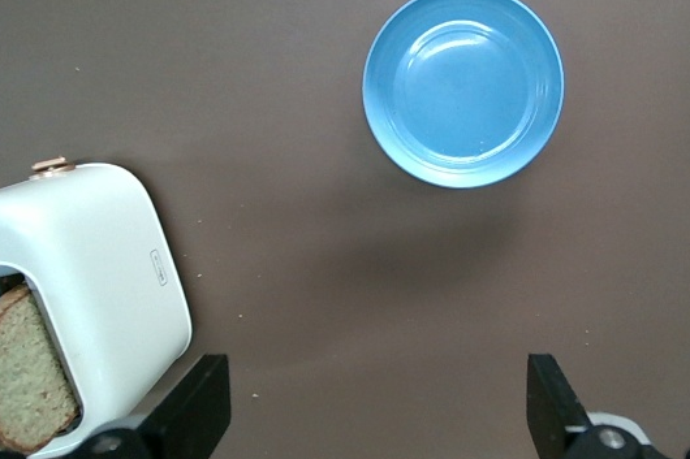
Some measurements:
### In a 1x2 grid whose cells are indexed by decreasing x, which cell contains the toaster, column 1 or column 0?
Column 1.

### To blur out the toaster for privacy, which half of the image can stay sharp, left or right?
Right.

### If we cropped this photo down to only its right half, would the blue plate @ column 464, row 74 still be in it?
Yes.

### Which vertical rule-of-thirds line is the blue plate @ column 464, row 74 farther from: right or left?
Left.

